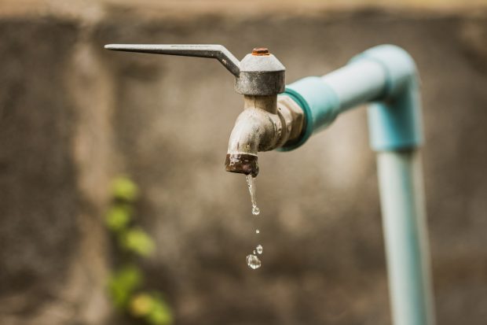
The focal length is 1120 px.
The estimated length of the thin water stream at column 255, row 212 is 5.2 cm.
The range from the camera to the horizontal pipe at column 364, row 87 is 66.0 cm.
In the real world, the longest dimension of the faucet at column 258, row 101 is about 10.1 cm.
